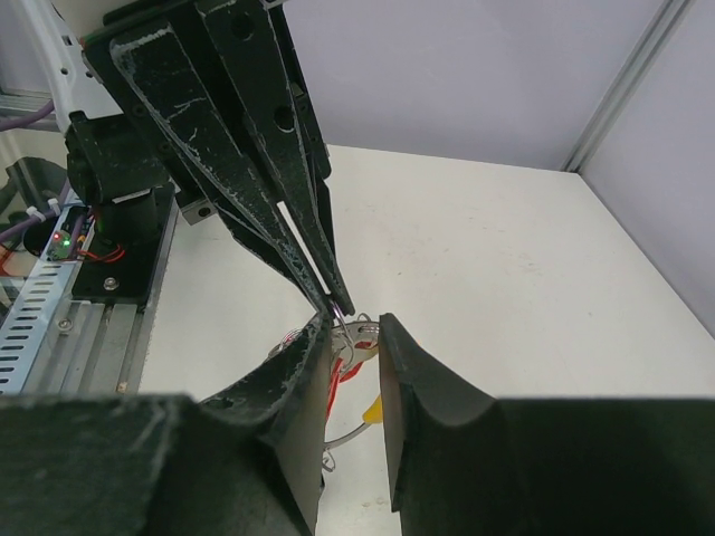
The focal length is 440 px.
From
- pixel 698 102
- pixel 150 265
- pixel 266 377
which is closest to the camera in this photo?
pixel 266 377

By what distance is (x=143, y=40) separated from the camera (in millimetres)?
136

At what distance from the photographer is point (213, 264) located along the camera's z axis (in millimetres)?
495

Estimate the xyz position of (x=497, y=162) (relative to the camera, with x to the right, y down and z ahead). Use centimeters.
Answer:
(27.9, -21.9, 87.4)

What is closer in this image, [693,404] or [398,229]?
[693,404]

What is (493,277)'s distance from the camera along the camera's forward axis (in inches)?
22.70

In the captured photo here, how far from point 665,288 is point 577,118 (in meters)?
0.371

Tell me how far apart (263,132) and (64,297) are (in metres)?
0.380

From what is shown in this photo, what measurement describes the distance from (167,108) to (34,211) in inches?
17.83

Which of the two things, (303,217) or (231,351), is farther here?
(231,351)

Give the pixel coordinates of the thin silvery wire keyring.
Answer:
(349,437)

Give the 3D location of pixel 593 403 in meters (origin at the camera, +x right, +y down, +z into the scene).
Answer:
(0.019, 0.011, 0.034)

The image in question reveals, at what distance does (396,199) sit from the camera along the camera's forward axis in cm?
65.6

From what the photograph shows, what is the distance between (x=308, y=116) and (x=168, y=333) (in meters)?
0.305

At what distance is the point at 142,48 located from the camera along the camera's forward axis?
0.136 m

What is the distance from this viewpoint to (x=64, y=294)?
430mm

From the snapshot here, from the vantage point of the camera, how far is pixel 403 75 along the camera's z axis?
0.720 meters

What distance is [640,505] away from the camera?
0.030 meters
